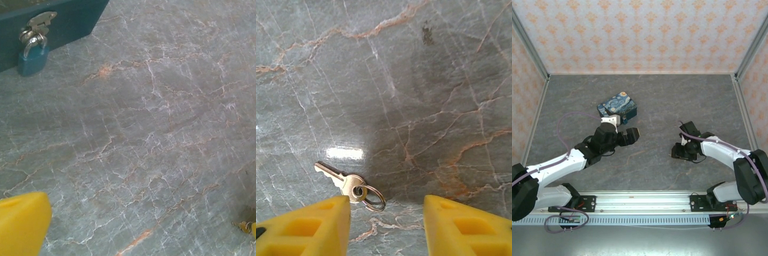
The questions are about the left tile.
Are you pointing at the padlock at 32,60 closely enough that the miss is under 5 cm? (Y/N)
N
Sideways, where's the silvery hasp at 40,21 compared to the fingertips?
8.6 cm left
Measured only along the gripper's pointing direction, how far away from the fingertips is the silvery hasp at 40,21?
9.9 cm
Does pointing the jaws straight at the silvery hasp at 40,21 require an upward or a downward shift in the gripper camera image?
up
